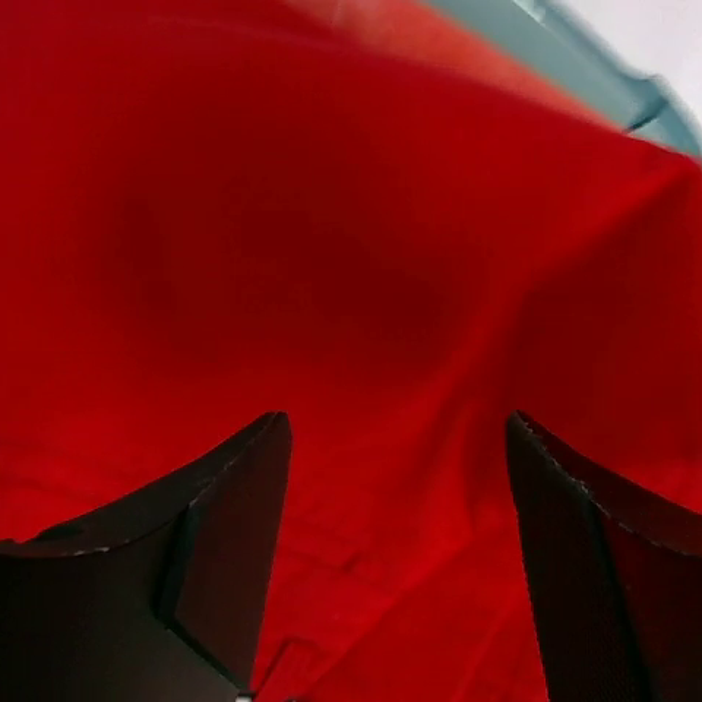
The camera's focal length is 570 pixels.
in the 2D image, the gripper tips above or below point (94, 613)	above
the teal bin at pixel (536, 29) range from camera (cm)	20.5
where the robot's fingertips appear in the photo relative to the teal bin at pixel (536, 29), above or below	below
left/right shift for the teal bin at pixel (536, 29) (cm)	right 5.1
